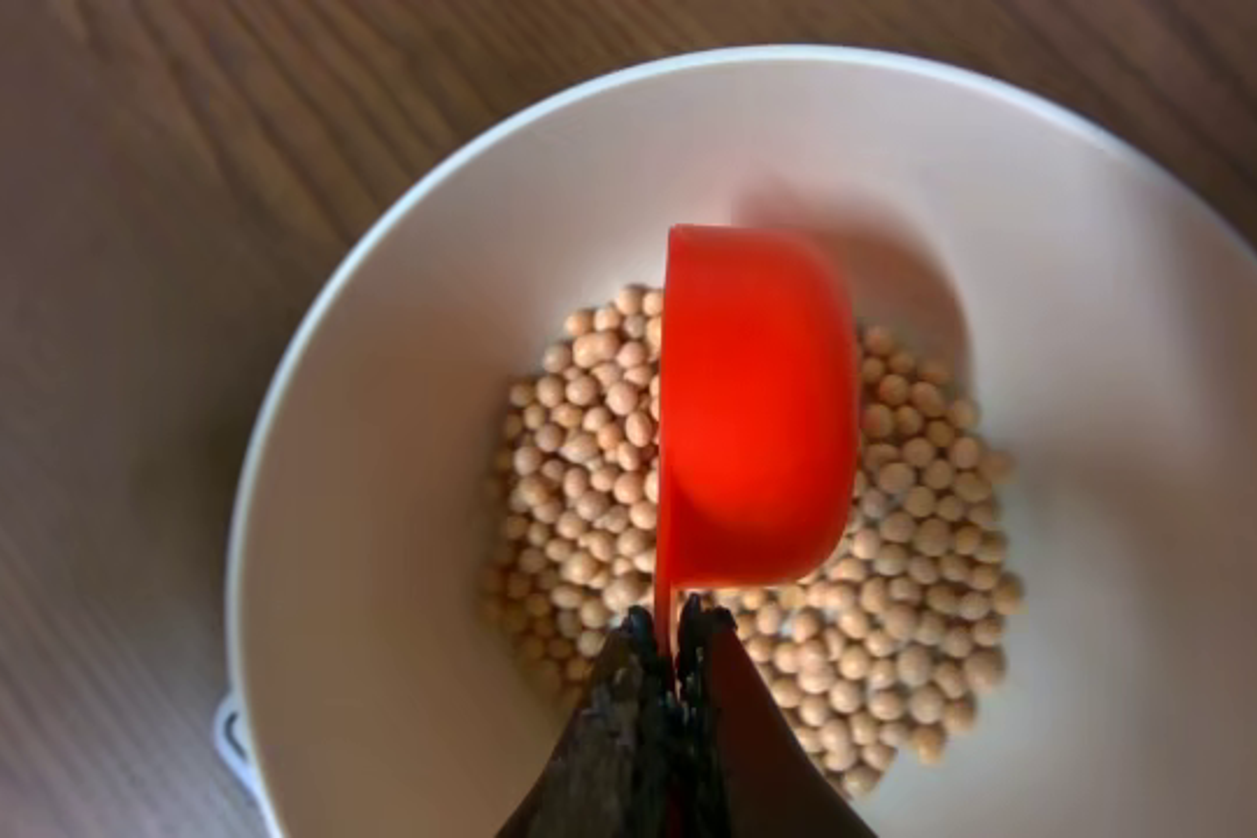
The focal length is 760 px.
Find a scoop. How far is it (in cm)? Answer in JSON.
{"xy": [757, 317], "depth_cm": 10.5}
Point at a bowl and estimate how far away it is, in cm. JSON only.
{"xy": [1192, 713], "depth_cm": 12.3}
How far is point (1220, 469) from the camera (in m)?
0.117
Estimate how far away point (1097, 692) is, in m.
0.142
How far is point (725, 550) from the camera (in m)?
0.101
